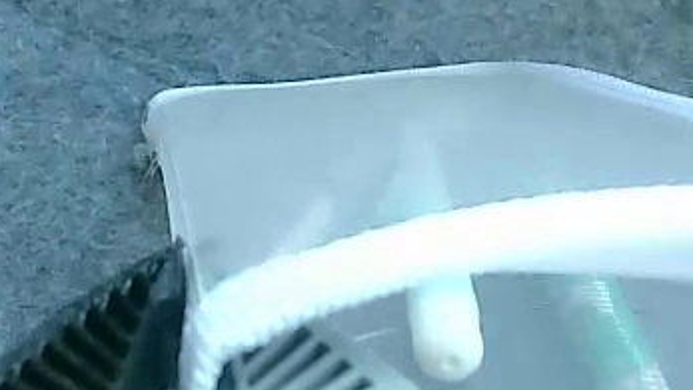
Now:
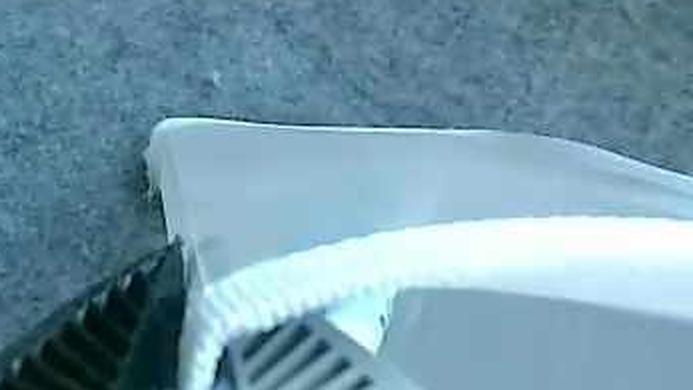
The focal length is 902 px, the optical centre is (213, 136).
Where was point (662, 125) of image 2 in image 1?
out of view
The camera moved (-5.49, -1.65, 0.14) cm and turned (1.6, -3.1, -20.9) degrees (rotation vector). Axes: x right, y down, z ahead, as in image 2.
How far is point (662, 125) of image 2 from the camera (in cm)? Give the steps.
Same point in image 1: out of view, so can't triangulate
Depth ≈ 31.3 cm
